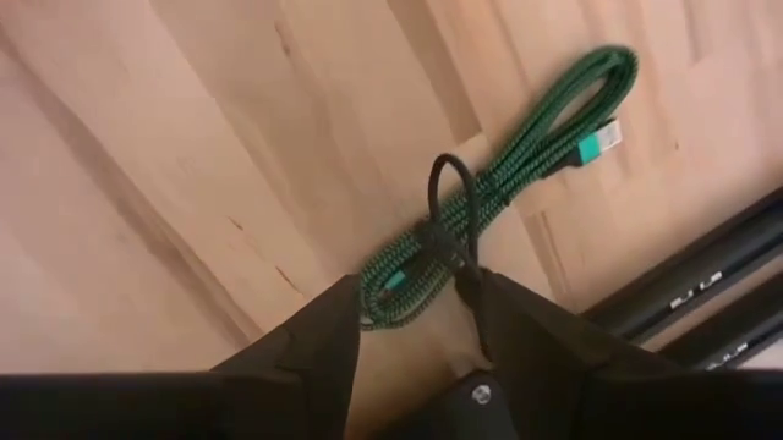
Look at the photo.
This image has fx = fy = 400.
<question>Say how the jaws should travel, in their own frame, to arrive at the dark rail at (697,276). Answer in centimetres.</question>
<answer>Shift 15.5 centimetres right, 4.6 centimetres down and 9.2 centimetres forward.</answer>
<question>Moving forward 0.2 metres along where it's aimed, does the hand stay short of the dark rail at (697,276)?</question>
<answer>No</answer>
